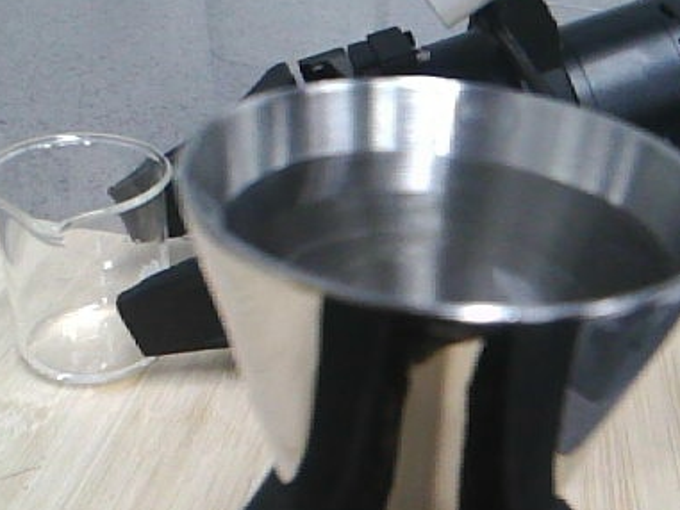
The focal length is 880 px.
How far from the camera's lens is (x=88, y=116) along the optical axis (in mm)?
479

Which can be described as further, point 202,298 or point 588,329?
point 202,298

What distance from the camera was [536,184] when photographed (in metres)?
0.094

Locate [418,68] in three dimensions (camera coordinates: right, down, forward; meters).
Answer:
(0.023, -0.055, 0.260)

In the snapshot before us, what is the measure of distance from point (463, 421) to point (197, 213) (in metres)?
0.027

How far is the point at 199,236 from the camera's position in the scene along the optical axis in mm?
71

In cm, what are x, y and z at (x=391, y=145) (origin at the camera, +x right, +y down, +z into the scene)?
(0.6, -1.2, 9.6)

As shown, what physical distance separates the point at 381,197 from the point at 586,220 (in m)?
0.022

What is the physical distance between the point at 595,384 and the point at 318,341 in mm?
24

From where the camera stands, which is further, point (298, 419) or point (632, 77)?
point (632, 77)

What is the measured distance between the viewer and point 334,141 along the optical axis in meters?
0.095

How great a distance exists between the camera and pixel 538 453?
0.075 metres

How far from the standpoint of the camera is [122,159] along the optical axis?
273 mm

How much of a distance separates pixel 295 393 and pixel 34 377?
0.733ft

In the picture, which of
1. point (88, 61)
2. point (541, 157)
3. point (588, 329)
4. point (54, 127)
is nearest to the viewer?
point (588, 329)

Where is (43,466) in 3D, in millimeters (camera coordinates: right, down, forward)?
(-79, 56, 243)

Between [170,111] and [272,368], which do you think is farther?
[170,111]

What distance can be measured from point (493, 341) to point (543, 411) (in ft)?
0.041

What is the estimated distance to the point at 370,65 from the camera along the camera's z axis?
25.9 cm

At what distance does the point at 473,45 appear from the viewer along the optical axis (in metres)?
0.261

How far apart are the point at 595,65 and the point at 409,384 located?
0.698 ft

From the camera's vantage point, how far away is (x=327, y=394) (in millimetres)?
67

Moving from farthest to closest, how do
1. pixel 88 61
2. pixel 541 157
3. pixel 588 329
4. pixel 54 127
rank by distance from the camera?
pixel 88 61 > pixel 54 127 > pixel 541 157 > pixel 588 329
